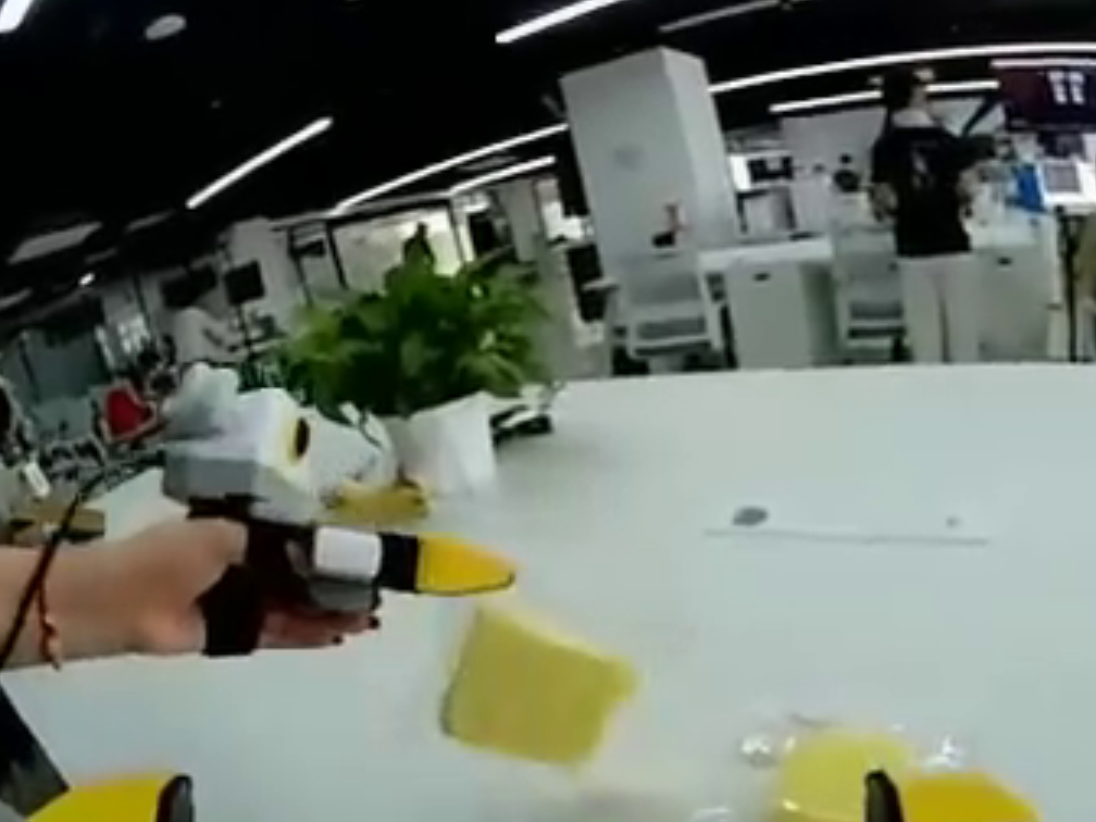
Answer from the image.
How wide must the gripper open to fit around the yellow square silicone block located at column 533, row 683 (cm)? I'd say 8.7 centimetres.
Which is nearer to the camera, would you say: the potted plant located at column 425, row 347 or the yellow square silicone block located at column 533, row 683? Going with the yellow square silicone block.
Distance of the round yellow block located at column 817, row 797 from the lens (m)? That's 0.303 metres.
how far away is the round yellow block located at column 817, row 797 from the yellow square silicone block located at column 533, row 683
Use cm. Estimated: 16.0 centimetres.
